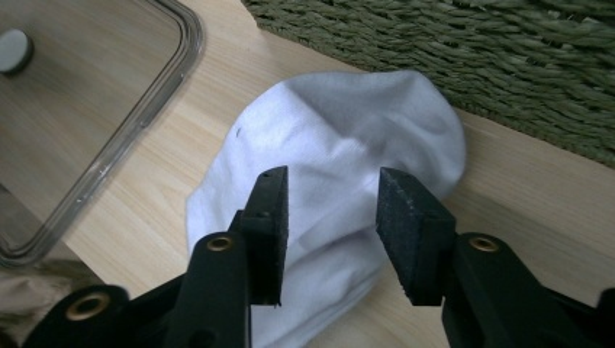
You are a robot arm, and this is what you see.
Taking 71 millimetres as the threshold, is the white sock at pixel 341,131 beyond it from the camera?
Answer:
Yes
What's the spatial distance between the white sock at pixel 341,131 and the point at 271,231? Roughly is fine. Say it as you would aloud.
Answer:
Fifty-six millimetres
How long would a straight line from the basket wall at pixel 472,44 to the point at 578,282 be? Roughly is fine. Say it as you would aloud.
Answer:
One hundred four millimetres
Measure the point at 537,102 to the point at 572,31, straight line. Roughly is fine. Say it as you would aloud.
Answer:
Thirty-eight millimetres
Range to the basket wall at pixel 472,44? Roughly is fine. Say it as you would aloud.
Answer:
One hundred six millimetres
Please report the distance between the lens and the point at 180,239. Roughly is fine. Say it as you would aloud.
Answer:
One hundred seventy-seven millimetres
